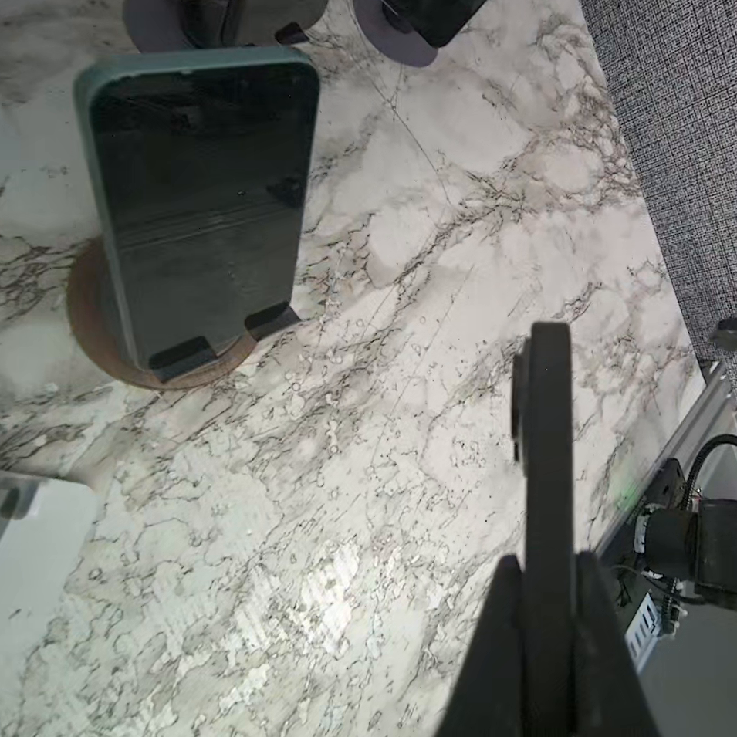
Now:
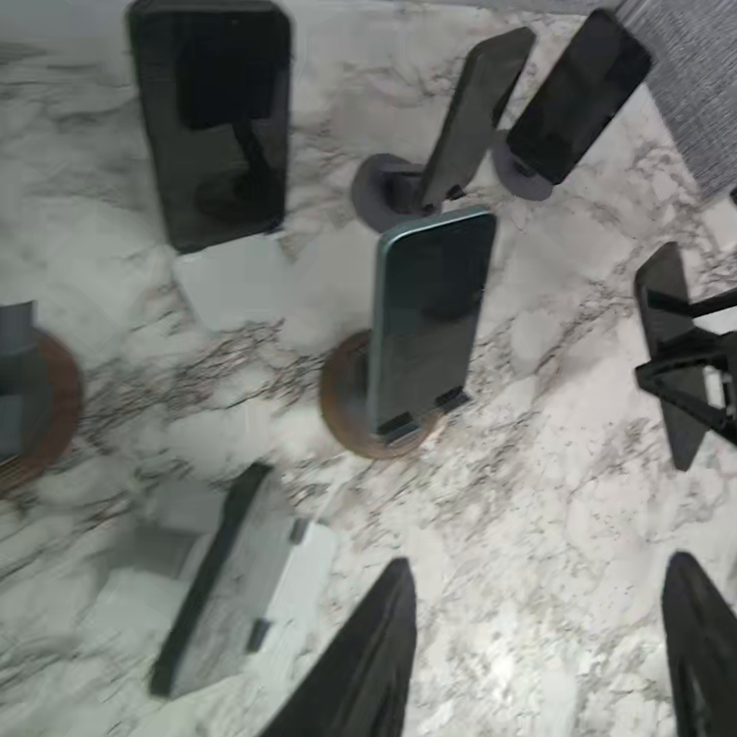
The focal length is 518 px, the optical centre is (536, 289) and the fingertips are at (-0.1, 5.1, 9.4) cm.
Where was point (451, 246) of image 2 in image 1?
[247, 105]
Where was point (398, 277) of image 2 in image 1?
[120, 139]
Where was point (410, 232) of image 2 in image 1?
[146, 73]
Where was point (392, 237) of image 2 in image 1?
[106, 75]
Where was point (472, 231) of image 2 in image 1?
[270, 86]
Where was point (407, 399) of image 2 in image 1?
[183, 322]
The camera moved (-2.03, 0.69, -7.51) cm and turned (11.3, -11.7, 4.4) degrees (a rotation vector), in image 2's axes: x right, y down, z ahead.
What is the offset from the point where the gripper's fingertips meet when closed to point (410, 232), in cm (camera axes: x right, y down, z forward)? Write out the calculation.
Match in image 1: (146, 73)
Lens distortion: small
With the camera's turn undone = (146, 73) rotated by (-11.3, 11.7, -4.4) degrees = (297, 224)
Disparity in x = 297 - 410 = -113 px
Pixels from centre = 297 - 536 = -239 px
Depth = (focal length * move right - pixels from centre * move ahead) / disparity = (518 * (-2.03) - (-239) * (-7.51)) / (-113) = (-1051.54 - 1794.89) / (-113) = -2846.43 / (-113) = 25.2 cm
Right of the camera ~ -6.1 cm
Down from the camera ~ -2.6 cm
Offset = (right, down, depth) - fingertips = (-6.1, -2.6, 25.2) - (-0.1, 5.1, 9.4) = (-6.0, -7.7, 15.8) cm
Between the fingers? no
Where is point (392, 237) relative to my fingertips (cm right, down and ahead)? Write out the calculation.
Match in image 1: (106, 75)
Lens distortion: small
With the camera's turn undone = (106, 75) rotated by (-11.3, 11.7, -4.4) degrees = (267, 230)
Disparity in x = 267 - 392 = -125 px
Pixels from centre = 267 - 536 = -269 px
Depth = (focal length * move right - pixels from centre * move ahead) / disparity = (518 * (-2.03) - (-269) * (-7.51)) / (-125) = (-1051.54 - 2020.19) / (-125) = -3071.73 / (-125) = 24.6 cm
Right of the camera ~ -6.9 cm
Down from the camera ~ -2.3 cm
Offset = (right, down, depth) - fingertips = (-6.9, -2.3, 24.6) - (-0.1, 5.1, 9.4) = (-6.8, -7.4, 15.2) cm
Between the fingers? no
